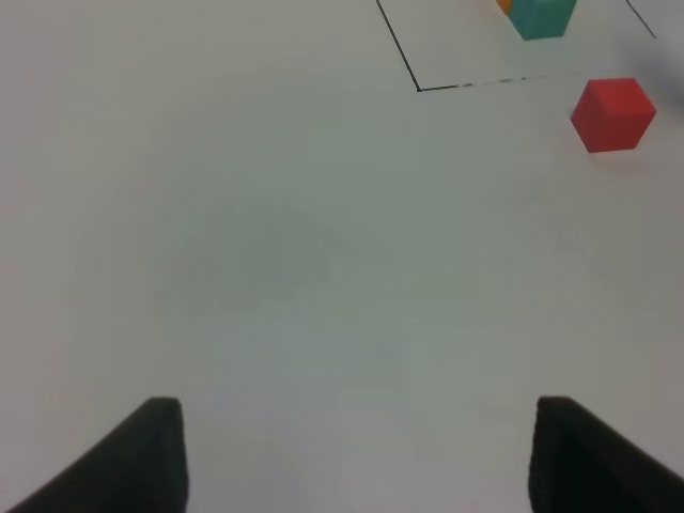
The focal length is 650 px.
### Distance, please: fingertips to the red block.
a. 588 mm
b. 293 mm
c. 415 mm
c

